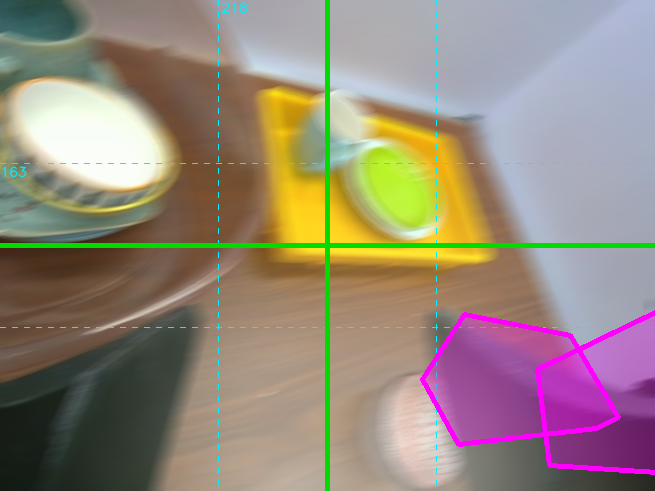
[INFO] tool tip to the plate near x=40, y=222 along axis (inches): 5.9
